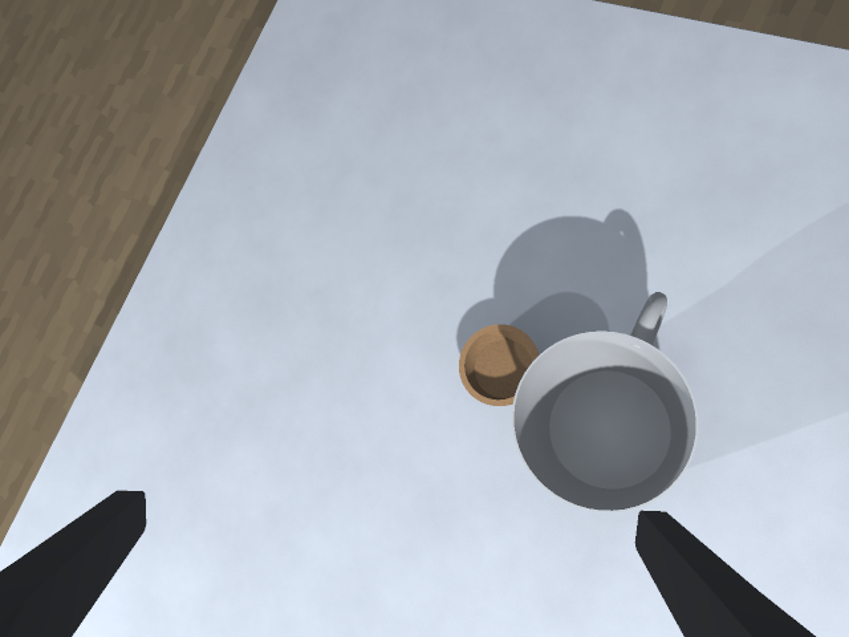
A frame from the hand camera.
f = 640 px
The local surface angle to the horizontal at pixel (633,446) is 0°.
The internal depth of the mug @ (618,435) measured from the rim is 0.086 m.
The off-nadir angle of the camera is 22°.
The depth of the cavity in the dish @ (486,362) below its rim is 0.017 m.
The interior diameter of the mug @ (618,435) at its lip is 0.090 m.
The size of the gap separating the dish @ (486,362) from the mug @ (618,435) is 0.010 m.
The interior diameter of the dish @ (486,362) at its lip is 0.046 m.
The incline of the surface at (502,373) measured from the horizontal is 0°.
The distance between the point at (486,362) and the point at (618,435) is 0.098 m.
